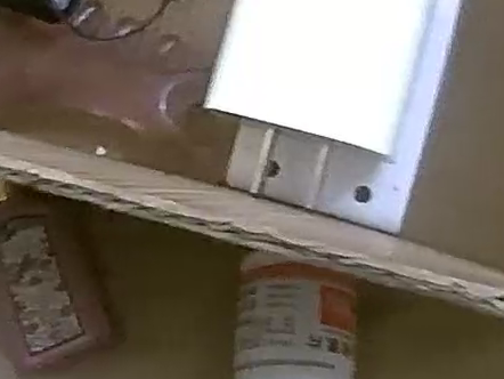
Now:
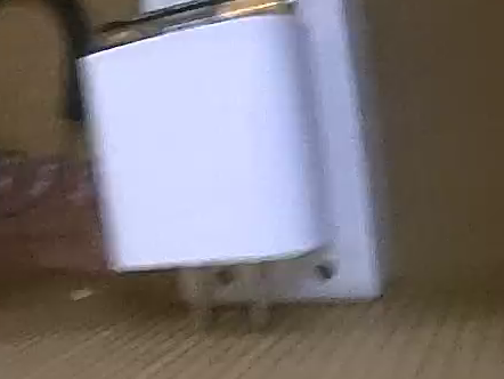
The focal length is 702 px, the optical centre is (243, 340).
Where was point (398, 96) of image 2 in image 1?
[462, 89]
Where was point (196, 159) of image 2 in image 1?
[325, 46]
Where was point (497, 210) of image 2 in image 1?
out of view
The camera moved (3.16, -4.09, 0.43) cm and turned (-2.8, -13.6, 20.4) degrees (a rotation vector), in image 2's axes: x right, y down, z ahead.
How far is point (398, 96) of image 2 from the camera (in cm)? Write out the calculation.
Same point in image 1: (462, 89)
Lens distortion: too large to triangulate
Depth by eye ≈ 14.3 cm
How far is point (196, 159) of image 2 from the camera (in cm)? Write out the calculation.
Same point in image 1: (325, 46)
Lens distortion: too large to triangulate
Depth by eye ≈ 11.9 cm
